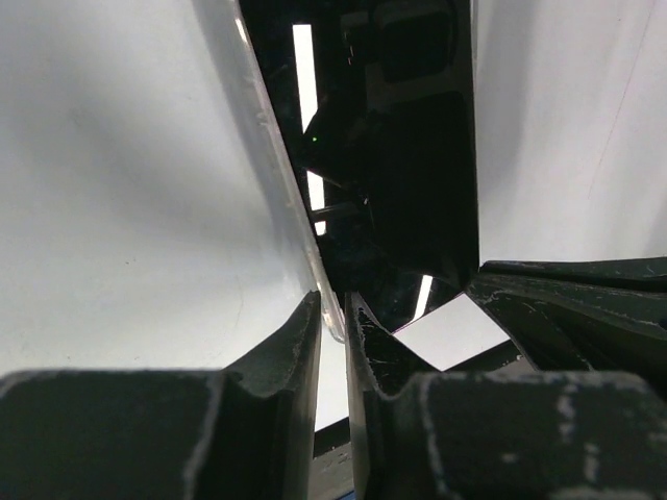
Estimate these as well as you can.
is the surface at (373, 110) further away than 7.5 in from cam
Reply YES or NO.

NO.

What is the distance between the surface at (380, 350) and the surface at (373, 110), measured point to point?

8.1 cm.

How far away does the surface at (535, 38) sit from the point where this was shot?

16.2 cm.

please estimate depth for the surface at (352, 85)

12.8 cm.

